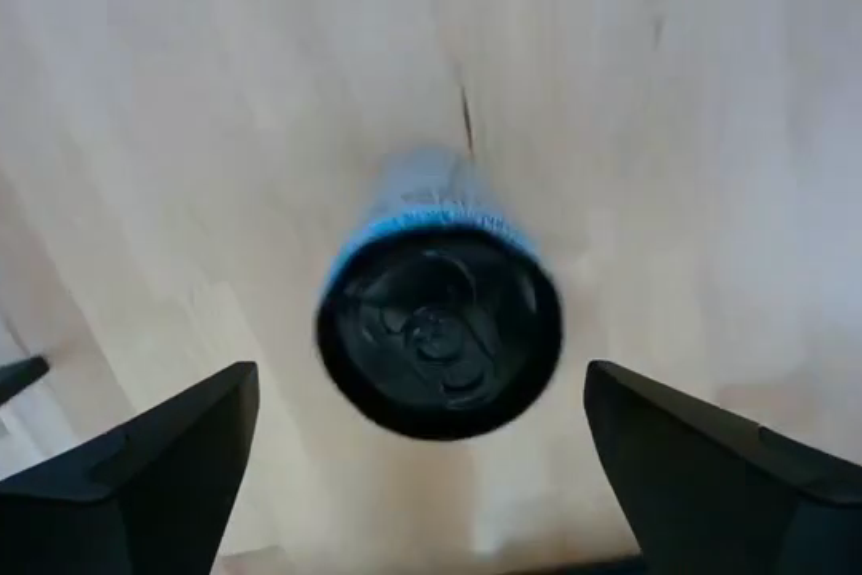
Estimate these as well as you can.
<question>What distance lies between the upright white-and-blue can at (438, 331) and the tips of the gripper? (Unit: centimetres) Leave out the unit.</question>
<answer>1.2</answer>
